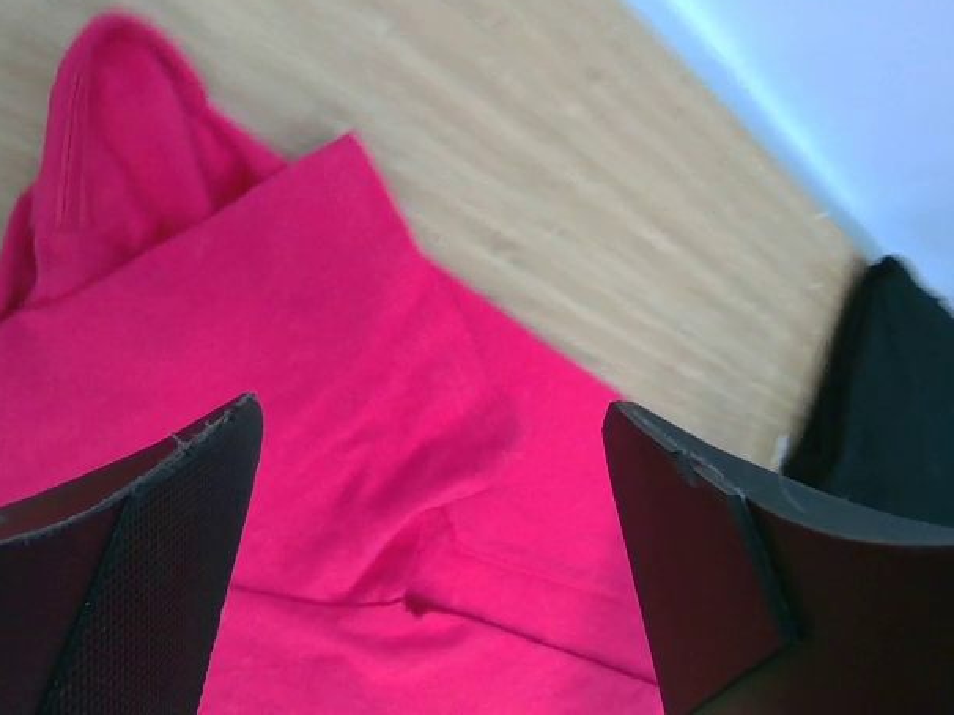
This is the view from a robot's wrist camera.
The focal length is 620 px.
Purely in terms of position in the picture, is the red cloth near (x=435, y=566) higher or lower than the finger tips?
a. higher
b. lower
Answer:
b
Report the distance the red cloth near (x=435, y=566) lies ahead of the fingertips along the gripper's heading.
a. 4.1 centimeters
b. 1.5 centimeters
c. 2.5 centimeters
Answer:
c
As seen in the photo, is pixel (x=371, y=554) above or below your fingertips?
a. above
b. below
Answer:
b
